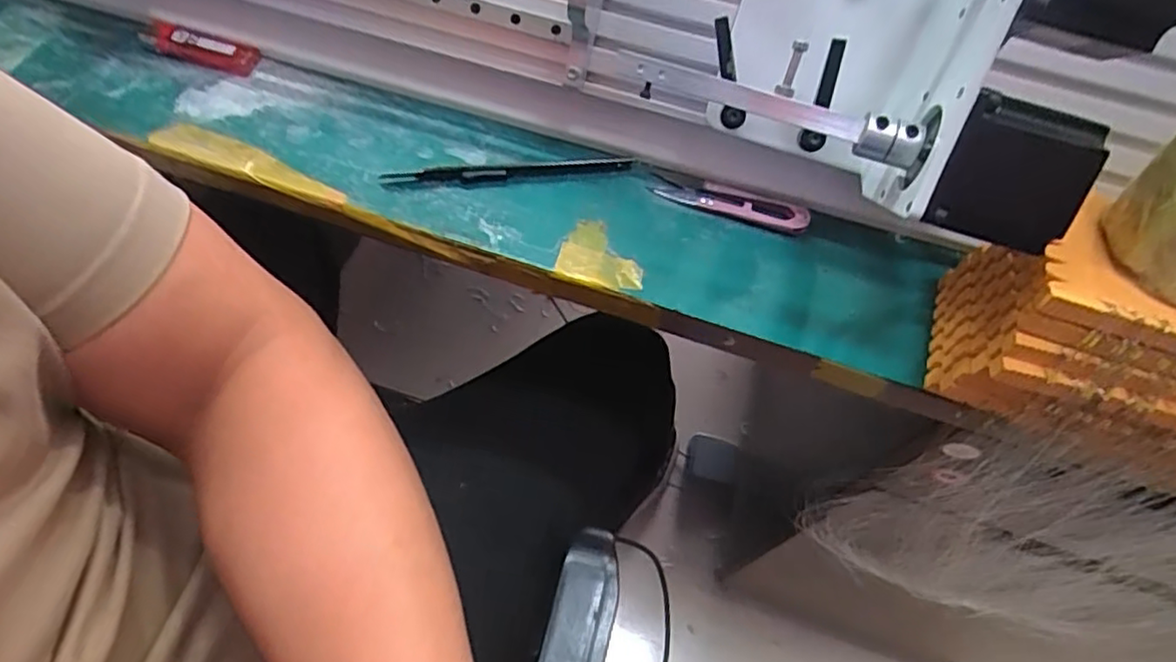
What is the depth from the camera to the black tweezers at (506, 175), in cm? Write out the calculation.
Edge pixels: (379, 179), (630, 167)
True size across the line of sight ≈ 16.2 cm
Size in pixels = √((630 - 379)² + (179 - 167)²) = 251 px
Focal length ≈ 660 px
Distance from the camera = focal length · true size / size in pixels = 660 · 16.2 / 251 = 42.6 cm
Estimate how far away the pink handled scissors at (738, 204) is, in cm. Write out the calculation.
Edge pixels: (649, 185), (806, 229)
True size across the line of sight ≈ 10.5 cm
Size in pixels = √((806 - 649)² + (229 - 185)²) = 163 px
Distance from the camera = focal length · true size / size in pixels = 660 · 10.5 / 163 = 42.5 cm
